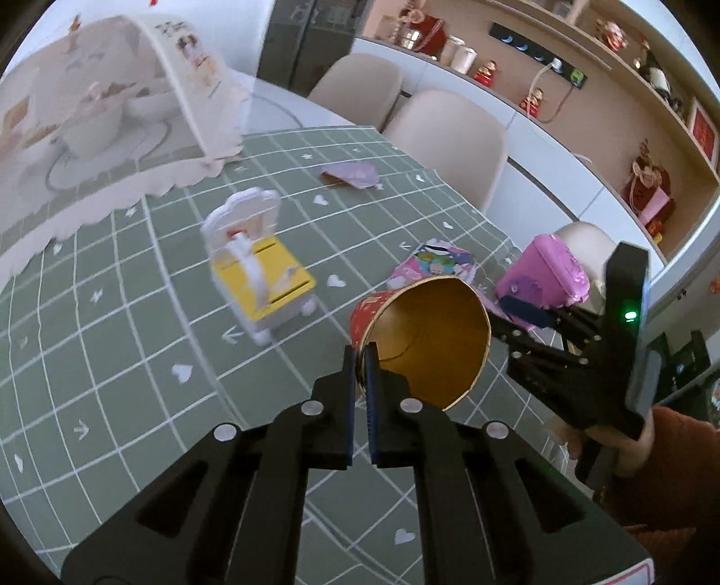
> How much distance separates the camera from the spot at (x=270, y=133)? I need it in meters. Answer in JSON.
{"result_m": 0.362}
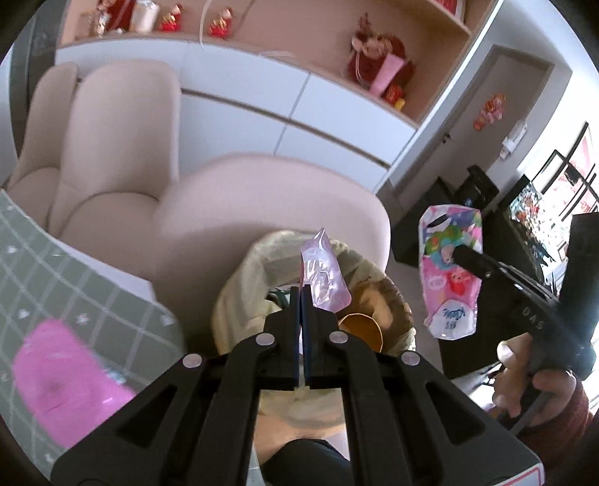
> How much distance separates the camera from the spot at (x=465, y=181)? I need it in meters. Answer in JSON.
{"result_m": 1.409}
